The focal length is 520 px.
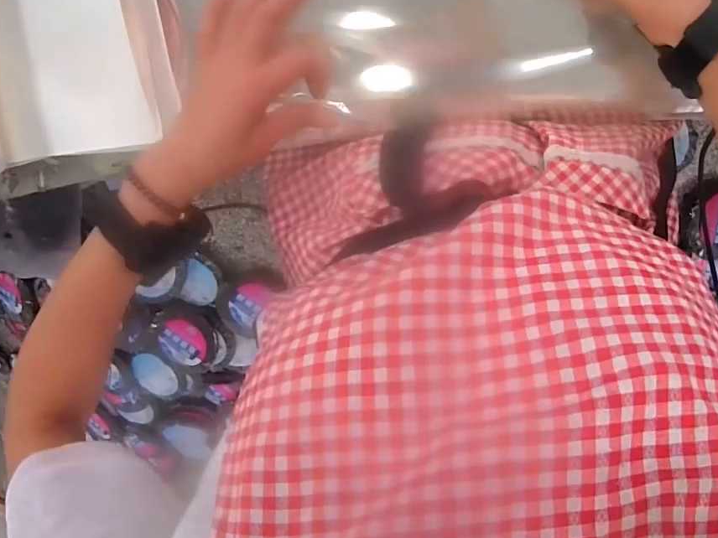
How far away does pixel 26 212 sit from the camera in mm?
571

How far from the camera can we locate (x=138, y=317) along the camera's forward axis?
1.269 m

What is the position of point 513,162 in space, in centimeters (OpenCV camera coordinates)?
(9.0, -6.2, 28.8)

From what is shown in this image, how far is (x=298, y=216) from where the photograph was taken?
377 millimetres

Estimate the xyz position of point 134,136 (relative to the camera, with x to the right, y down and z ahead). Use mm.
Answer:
(-171, -94, 353)

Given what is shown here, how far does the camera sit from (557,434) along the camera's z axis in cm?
15.0

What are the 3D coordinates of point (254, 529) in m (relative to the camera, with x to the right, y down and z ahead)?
(-0.040, 0.093, 0.166)

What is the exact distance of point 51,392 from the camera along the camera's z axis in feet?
0.895

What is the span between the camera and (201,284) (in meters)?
1.251

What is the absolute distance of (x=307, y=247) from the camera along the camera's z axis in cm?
34.8

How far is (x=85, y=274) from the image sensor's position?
0.296m

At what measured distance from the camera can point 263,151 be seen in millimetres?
327
